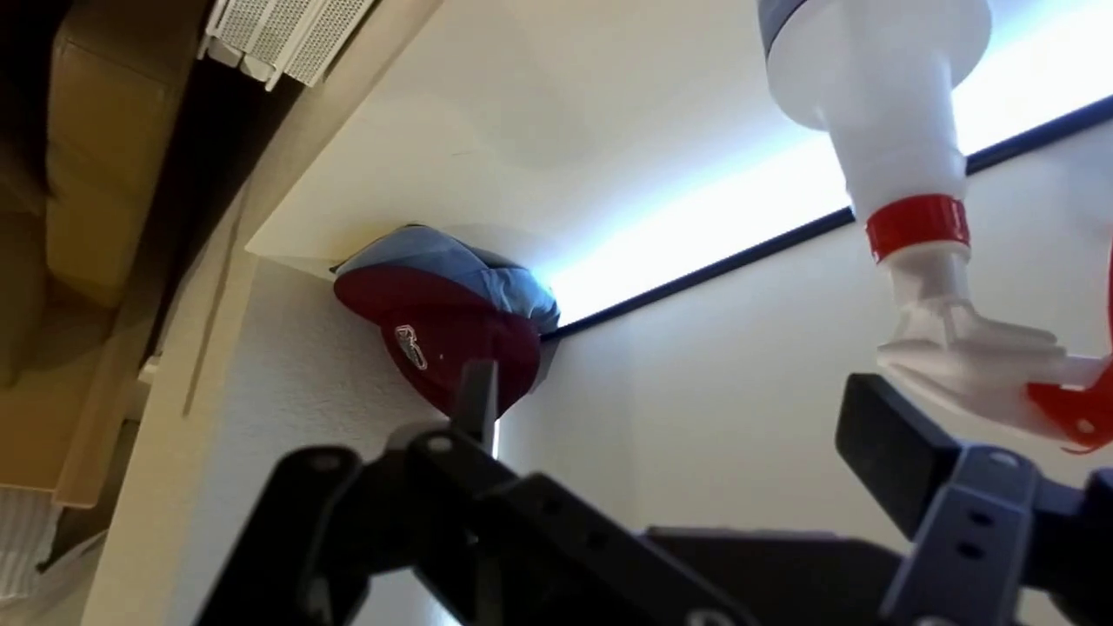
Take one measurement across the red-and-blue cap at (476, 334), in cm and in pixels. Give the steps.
Real span ≈ 25.9 cm
Edges: (390, 233), (526, 392)
Apparent span = √((526 − 390)² + (392 − 233)²) = 209 px
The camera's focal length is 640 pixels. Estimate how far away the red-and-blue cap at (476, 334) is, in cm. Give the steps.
Depth = focal length × real span / apparent span = 640 × 25.9 / 209 = 79.3 cm
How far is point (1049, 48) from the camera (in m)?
0.45
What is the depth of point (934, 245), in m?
0.23
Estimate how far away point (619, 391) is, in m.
0.74
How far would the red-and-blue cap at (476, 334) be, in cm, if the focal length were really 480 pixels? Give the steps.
Depth = focal length × real span / apparent span = 480 × 25.9 / 209 = 59.5 cm
